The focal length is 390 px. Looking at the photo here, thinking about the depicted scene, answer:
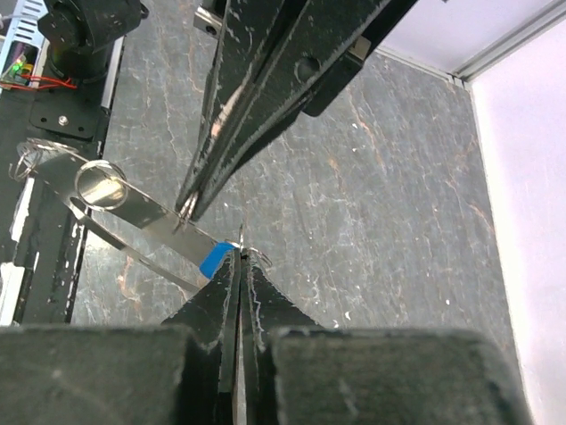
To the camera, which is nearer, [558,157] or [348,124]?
[348,124]

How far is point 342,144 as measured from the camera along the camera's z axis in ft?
2.097

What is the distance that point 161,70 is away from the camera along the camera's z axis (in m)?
0.515

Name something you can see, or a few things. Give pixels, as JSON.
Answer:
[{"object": "keyring", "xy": [145, 212]}]

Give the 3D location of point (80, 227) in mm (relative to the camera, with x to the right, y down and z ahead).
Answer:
(-223, 16, 404)

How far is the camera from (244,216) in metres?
0.510

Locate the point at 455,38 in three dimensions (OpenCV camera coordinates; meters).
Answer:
(0.356, -0.360, 0.835)

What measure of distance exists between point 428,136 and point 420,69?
157 millimetres

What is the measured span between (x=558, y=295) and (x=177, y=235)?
73.1 cm

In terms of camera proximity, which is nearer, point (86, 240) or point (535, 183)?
point (86, 240)

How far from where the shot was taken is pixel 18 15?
1.435 feet

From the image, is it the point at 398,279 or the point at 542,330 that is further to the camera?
the point at 542,330

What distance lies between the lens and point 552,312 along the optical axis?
0.687 metres

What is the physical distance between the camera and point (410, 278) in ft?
2.041

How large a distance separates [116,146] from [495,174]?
0.720 m

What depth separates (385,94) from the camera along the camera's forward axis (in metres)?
0.731

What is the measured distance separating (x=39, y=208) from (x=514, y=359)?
0.757 meters

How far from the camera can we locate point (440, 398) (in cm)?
3.1
